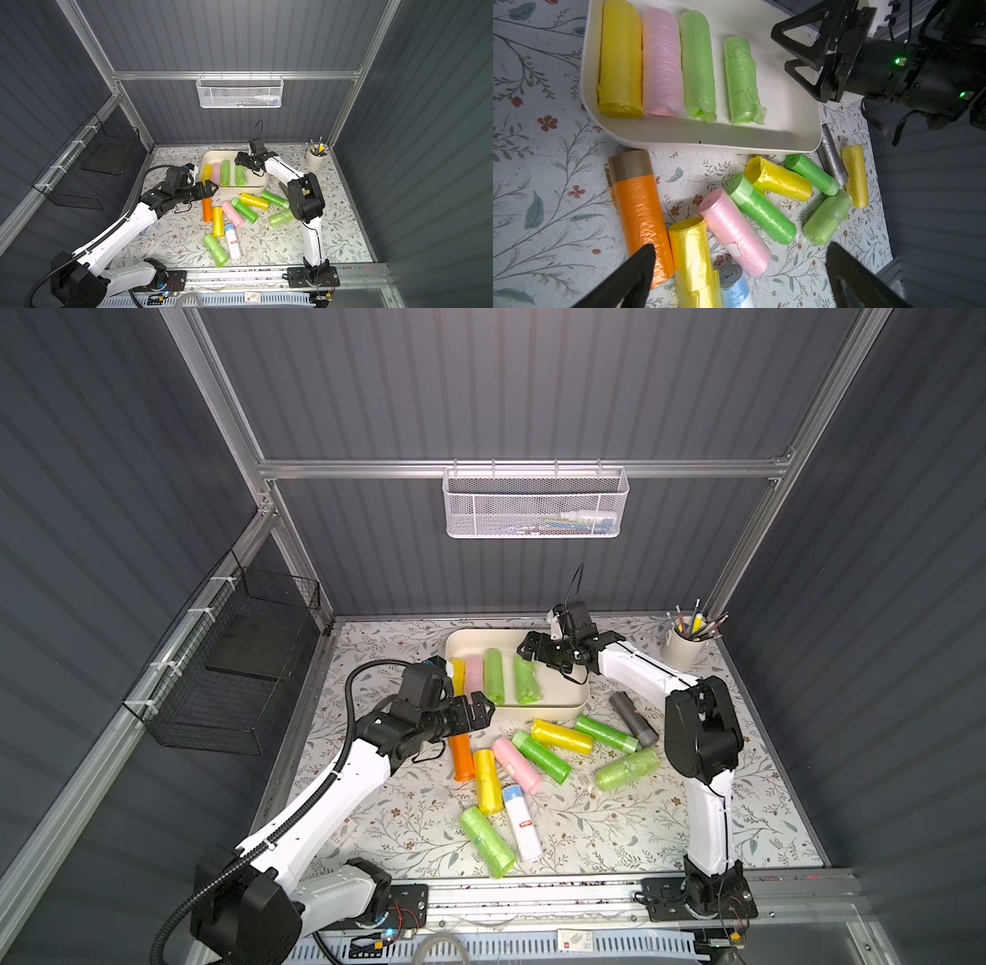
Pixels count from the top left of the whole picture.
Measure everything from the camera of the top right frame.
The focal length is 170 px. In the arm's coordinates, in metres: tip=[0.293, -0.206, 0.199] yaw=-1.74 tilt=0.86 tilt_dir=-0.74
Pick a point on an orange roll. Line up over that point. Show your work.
Orange roll: at (639, 213)
Going straight down, the gripper lands at: (671, 218)
Error right in the picture ≈ -0.043 m
Error up in the picture ≈ 0.011 m
Picture right, in the arm's axes = (cos(yaw), sin(yaw)) = (cos(-1.74), sin(-1.74)) = (-0.168, -0.986)
Picture up, in the arm's axes = (-sin(yaw), cos(yaw)) = (0.986, -0.168)
Move = error right × picture right + error up × picture up = -0.043 × (-0.168, -0.986) + 0.011 × (0.986, -0.168) = (0.018, 0.041) m
Target = tip + move = (0.293, -0.206) + (0.018, 0.041) = (0.311, -0.165) m
Length of the move = √(0.018² + 0.041²) = 0.045 m
Lined up to begin with (within 0.02 m)? 0.045 ≥ 0.02, so no
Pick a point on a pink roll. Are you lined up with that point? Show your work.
Pink roll: at (662, 61)
Going straight down, the gripper lands at: (671, 218)
Error right in the picture ≈ -0.037 m
Error up in the picture ≈ 0.185 m
Picture right, in the arm's axes = (cos(yaw), sin(yaw)) = (cos(-1.74), sin(-1.74)) = (-0.168, -0.986)
Picture up, in the arm's axes = (-sin(yaw), cos(yaw)) = (0.986, -0.168)
Move = error right × picture right + error up × picture up = -0.037 × (-0.168, -0.986) + 0.185 × (0.986, -0.168) = (0.189, 0.005) m
Target = tip + move = (0.293, -0.206) + (0.189, 0.005) = (0.482, -0.201) m
Length of the move = √(0.189² + 0.005²) = 0.189 m
Lined up (within 0.02 m)? 0.189 ≥ 0.02, so no
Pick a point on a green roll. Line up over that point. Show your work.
Green roll: at (696, 63)
Going straight down, the gripper lands at: (671, 218)
Error right in the picture ≈ 0.008 m
Error up in the picture ≈ 0.199 m
Picture right, in the arm's axes = (cos(yaw), sin(yaw)) = (cos(-1.74), sin(-1.74)) = (-0.168, -0.986)
Picture up, in the arm's axes = (-sin(yaw), cos(yaw)) = (0.986, -0.168)
Move = error right × picture right + error up × picture up = 0.008 × (-0.168, -0.986) + 0.199 × (0.986, -0.168) = (0.195, -0.041) m
Target = tip + move = (0.293, -0.206) + (0.195, -0.041) = (0.488, -0.247) m
Length of the move = √(0.195² + (-0.041)²) = 0.199 m
Lined up to begin with (within 0.02 m)? 0.199 ≥ 0.02, so no
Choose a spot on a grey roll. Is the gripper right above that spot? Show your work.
Grey roll: at (830, 157)
Going straight down, the gripper lands at: (671, 218)
Error right in the picture ≈ 0.350 m
Error up in the picture ≈ 0.112 m
Picture right, in the arm's axes = (cos(yaw), sin(yaw)) = (cos(-1.74), sin(-1.74)) = (-0.168, -0.986)
Picture up, in the arm's axes = (-sin(yaw), cos(yaw)) = (0.986, -0.168)
Move = error right × picture right + error up × picture up = 0.350 × (-0.168, -0.986) + 0.112 × (0.986, -0.168) = (0.052, -0.364) m
Target = tip + move = (0.293, -0.206) + (0.052, -0.364) = (0.345, -0.570) m
Length of the move = √(0.052² + (-0.364)²) = 0.368 m
Lined up (within 0.02 m)? 0.368 ≥ 0.02, so no
